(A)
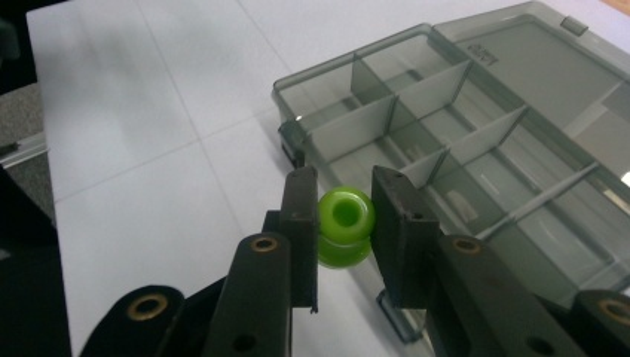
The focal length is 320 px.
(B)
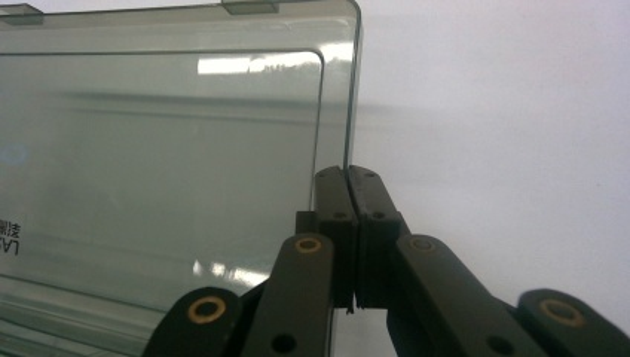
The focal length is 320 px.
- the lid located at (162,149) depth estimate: 18 cm.
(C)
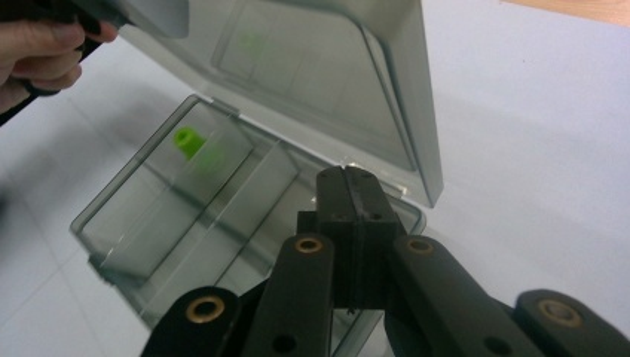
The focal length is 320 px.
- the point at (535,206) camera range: 18 cm.
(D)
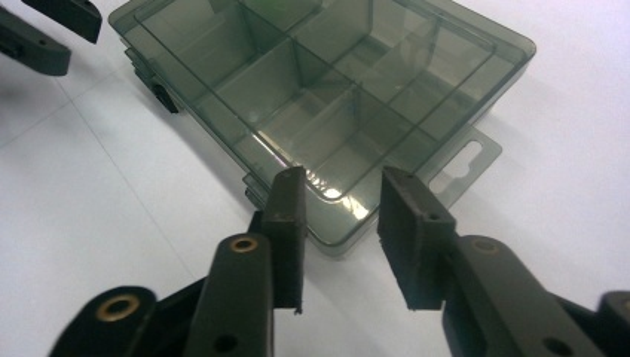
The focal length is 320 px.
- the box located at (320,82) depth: 19 cm.
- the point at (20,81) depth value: 25 cm.
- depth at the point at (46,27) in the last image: 27 cm.
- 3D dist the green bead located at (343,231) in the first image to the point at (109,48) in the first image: 32 cm.
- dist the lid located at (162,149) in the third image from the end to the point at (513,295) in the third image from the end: 18 cm.
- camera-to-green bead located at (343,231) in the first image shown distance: 10 cm.
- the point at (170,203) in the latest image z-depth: 19 cm.
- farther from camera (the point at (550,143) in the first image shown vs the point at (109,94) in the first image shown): The point at (109,94) in the first image shown.
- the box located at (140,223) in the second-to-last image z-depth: 21 cm.
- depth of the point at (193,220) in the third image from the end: 16 cm.
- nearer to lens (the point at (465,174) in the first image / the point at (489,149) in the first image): The point at (465,174) in the first image.
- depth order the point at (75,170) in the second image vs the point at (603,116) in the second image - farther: The point at (75,170) in the second image.
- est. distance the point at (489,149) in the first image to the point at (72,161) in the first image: 30 cm.
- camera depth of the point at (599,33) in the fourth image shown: 20 cm.
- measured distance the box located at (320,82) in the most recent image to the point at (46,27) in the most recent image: 26 cm.
